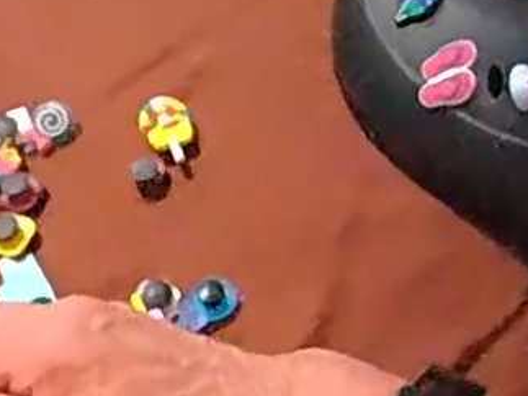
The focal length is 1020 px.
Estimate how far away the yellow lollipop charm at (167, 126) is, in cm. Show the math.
Endpoints: (174, 97), (174, 164)
Real span ≈ 3.0 cm
Span in the image = 164 − 97 = 67 px
Depth = focal length × real span ÷ span in the image = 1020 × 3.0 ÷ 67 = 45.7 cm
